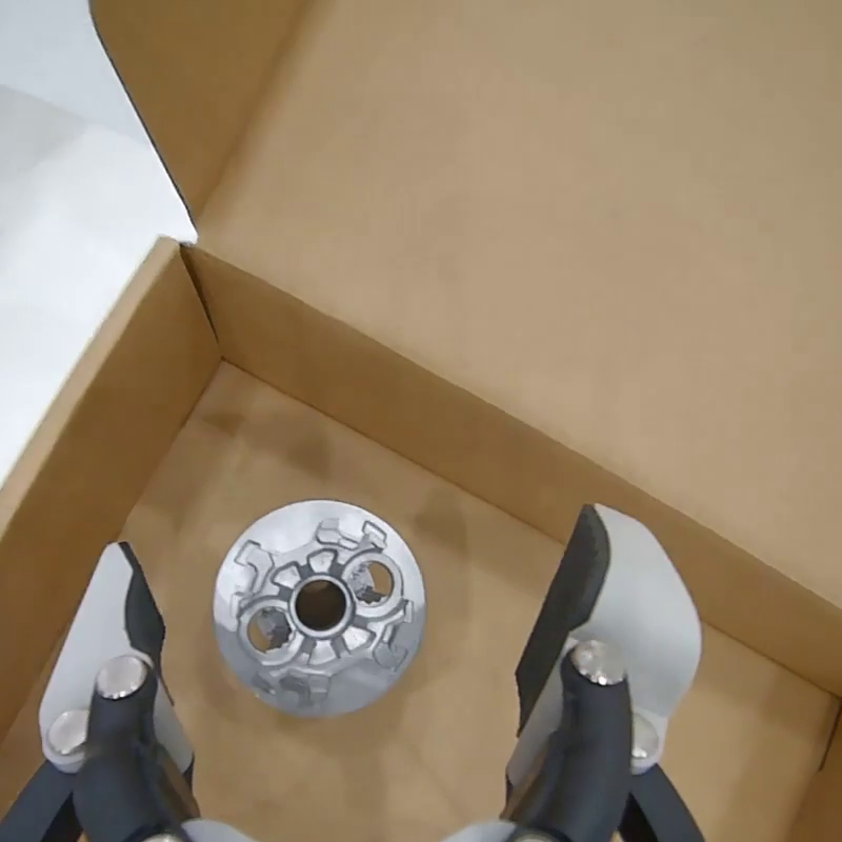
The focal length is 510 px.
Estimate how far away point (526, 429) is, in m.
0.136
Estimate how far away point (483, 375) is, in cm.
13.2
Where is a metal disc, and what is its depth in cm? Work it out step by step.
Location: (261, 595)
Endpoints: (319, 500), (319, 716)
Size in the image = 716 − 500 = 216 px
Actual size ≈ 5.8 cm
Distance = focal length × actual size / size in the image = 510 × 5.8 / 216 = 13.7 cm
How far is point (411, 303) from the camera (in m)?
0.129
